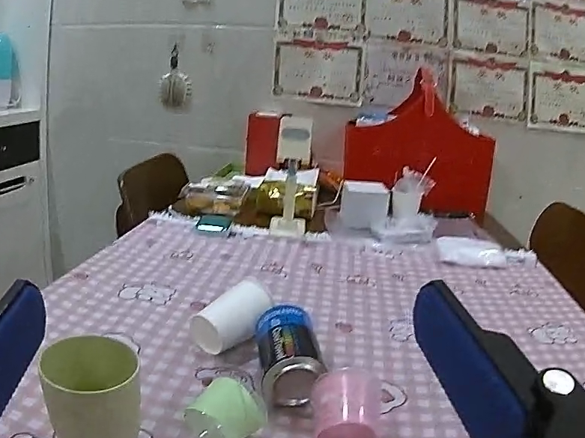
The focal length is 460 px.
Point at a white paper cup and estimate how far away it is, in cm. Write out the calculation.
Location: (230, 314)
Edges: (197, 346), (268, 292)
Apparent size = √((268 − 197)² + (346 − 292)²) = 89 px
Physical size ≈ 10.7 cm
Distance = focal length × physical size / apparent size = 460 × 10.7 / 89 = 55.3 cm
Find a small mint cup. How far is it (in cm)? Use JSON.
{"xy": [226, 412], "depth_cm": 34.5}
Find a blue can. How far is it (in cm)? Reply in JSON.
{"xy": [286, 356], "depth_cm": 41.2}
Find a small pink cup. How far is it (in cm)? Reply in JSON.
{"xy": [346, 412], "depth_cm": 33.9}
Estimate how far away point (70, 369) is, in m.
0.34
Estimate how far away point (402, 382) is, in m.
0.45
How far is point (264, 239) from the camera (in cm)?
89.7
